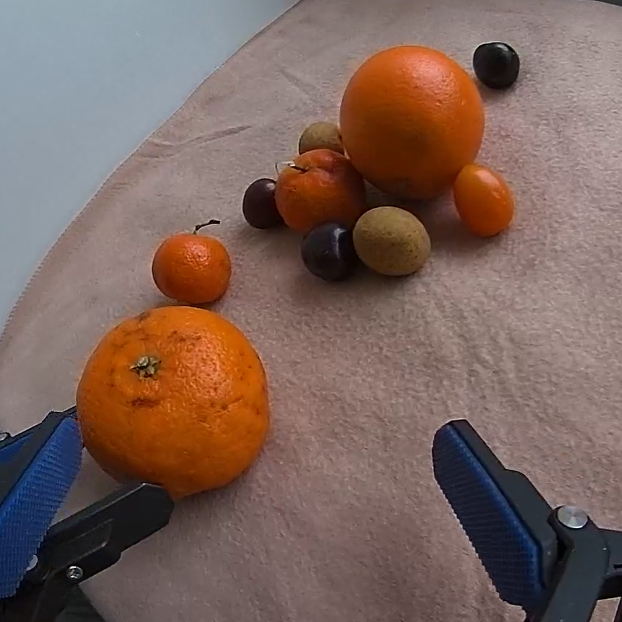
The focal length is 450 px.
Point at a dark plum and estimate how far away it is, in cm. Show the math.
Pixel: (327, 245)
Edge pixels: (321, 224), (336, 281)
Apparent span = √((336 - 321)² + (281 - 224)²) = 59 px
True span ≈ 2.4 cm
Distance from the camera = focal length · true span / apparent span = 450 · 2.4 / 59 = 18.3 cm
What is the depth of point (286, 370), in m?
0.177
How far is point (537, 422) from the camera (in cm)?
11.7
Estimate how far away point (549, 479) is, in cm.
10.5
